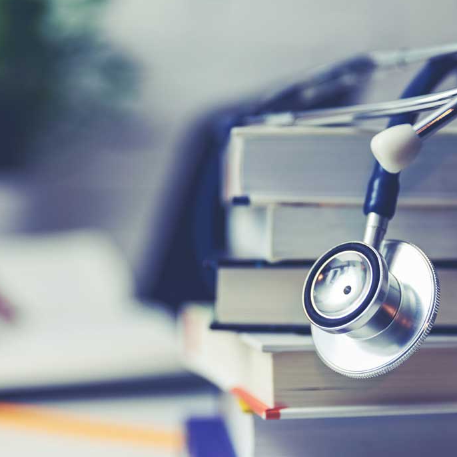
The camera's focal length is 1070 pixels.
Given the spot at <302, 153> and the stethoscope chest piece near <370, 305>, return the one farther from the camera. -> My answer is the spot at <302, 153>.
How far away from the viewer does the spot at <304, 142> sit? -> Approximately 41 cm.
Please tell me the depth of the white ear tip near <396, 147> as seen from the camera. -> Depth: 35 cm.
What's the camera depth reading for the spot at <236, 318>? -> Around 42 cm.
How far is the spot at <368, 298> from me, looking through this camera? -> About 34 cm from the camera.
